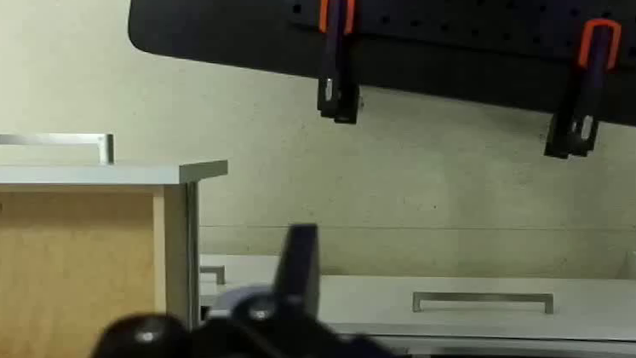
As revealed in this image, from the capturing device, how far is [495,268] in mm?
1476

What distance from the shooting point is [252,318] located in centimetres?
11.3

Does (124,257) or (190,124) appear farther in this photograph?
(190,124)

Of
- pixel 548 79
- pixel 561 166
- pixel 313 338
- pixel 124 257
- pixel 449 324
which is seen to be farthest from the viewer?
pixel 561 166

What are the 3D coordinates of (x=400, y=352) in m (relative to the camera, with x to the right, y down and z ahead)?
(0.134, 0.281, 1.004)

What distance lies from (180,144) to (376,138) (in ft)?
1.51

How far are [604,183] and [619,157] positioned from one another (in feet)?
0.23

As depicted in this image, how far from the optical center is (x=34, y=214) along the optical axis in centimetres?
79.1

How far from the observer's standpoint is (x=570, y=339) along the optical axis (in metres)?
0.99

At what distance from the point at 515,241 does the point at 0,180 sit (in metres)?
1.14

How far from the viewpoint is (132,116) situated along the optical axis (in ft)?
4.80

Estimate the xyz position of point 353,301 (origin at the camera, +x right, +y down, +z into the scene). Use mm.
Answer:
(70, 235, 1200)

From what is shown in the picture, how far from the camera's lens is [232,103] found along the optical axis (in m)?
1.51

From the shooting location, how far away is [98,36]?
1.44 m

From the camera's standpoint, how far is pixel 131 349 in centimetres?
10.4

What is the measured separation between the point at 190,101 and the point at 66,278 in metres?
0.78

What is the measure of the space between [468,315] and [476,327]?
0.186ft

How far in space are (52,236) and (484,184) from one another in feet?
3.22

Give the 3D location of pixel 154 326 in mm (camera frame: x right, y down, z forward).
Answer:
(-28, 25, 109)

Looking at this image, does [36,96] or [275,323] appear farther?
[36,96]

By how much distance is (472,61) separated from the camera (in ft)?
1.89

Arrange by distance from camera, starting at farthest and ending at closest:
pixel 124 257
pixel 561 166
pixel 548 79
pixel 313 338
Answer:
pixel 561 166 → pixel 124 257 → pixel 548 79 → pixel 313 338

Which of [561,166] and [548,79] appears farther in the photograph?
[561,166]
